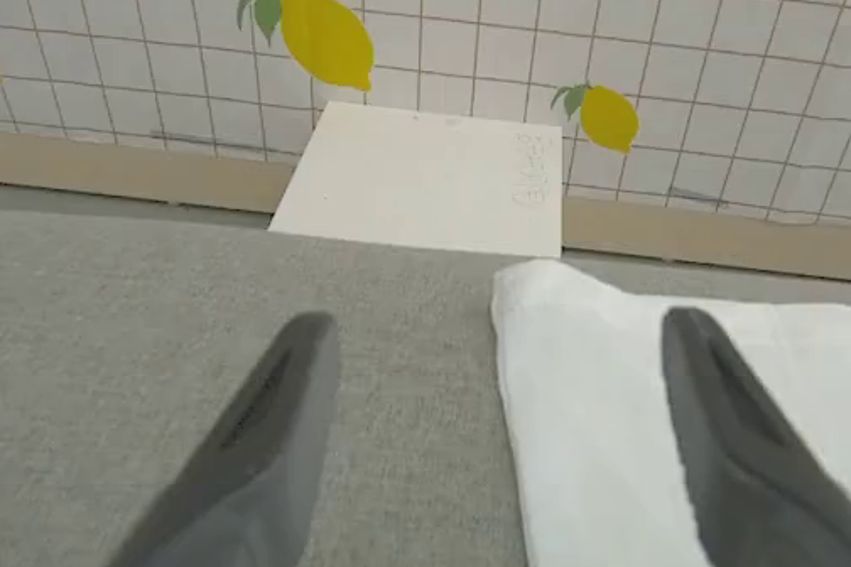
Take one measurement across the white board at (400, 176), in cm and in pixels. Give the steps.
Physical span ≈ 22.2 cm
Edge pixels: (298, 165), (563, 195)
Span in the image = √((563 − 298)² + (195 − 165)²) = 267 px
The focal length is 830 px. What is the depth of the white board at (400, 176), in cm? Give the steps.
Depth = focal length × physical span / span in the image = 830 × 22.2 / 267 = 69.0 cm
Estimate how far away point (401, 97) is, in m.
0.765
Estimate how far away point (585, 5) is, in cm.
69.5
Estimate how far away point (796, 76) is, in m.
0.718
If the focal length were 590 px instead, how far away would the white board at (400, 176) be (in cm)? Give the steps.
Depth = focal length × physical span / span in the image = 590 × 22.2 / 267 = 49.1 cm
